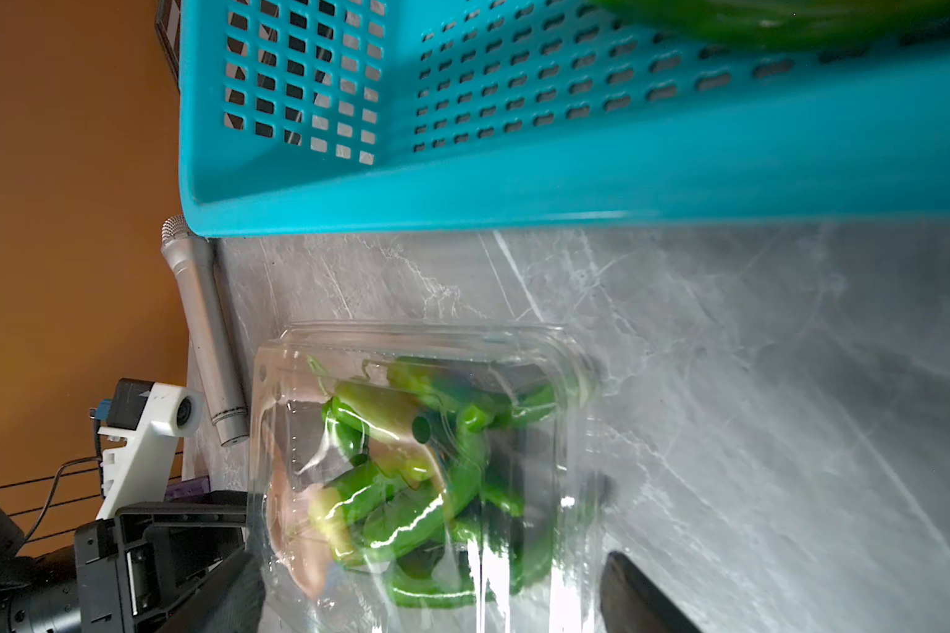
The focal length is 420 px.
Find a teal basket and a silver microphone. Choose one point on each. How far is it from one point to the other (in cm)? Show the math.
Teal basket: pixel (397, 104), depth ≈ 23.6 cm
Silver microphone: pixel (187, 251), depth ≈ 42.4 cm
Gap in the image plane ≈ 23.1 cm
Depth gap = 42.4 − 23.6 = 18.8 cm
Distance = √(gap in the image plane² + depth gap²) = √(23.1² + 18.8²) = 29.8 cm
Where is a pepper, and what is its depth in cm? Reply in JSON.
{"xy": [776, 14], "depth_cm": 11.3}
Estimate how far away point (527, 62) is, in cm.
18.1
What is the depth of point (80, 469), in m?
0.501
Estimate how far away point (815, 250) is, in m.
0.121
